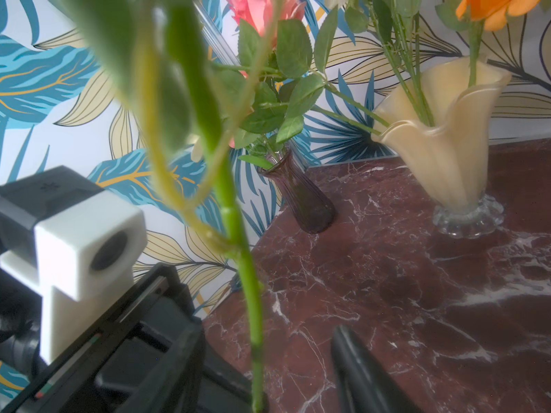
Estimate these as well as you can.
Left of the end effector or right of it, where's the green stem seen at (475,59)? right
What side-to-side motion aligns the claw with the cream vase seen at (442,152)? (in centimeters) 21.5 to the right
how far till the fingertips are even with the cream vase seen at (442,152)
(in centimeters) 22.0
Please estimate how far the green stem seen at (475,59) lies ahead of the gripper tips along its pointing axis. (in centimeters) 26.5
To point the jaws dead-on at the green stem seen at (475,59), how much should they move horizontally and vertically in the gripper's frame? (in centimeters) 25.3 to the right; 10.8 up
